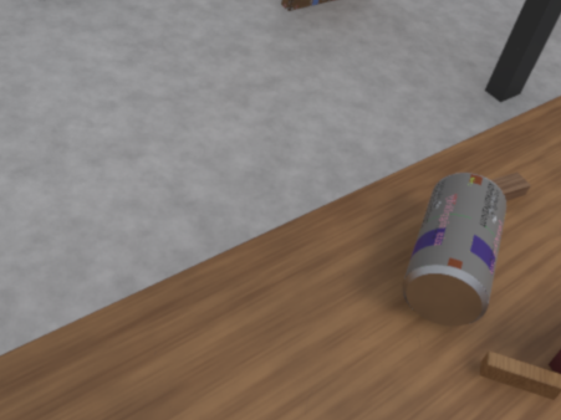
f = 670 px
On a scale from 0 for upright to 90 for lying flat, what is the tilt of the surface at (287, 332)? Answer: ~90 degrees
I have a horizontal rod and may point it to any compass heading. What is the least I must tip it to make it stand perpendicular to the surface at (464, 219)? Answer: ~81 degrees
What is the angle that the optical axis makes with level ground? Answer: ~46 degrees
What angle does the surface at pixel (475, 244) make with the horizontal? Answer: ~14 degrees
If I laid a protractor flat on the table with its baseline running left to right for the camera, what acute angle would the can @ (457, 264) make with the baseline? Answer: ~69 degrees
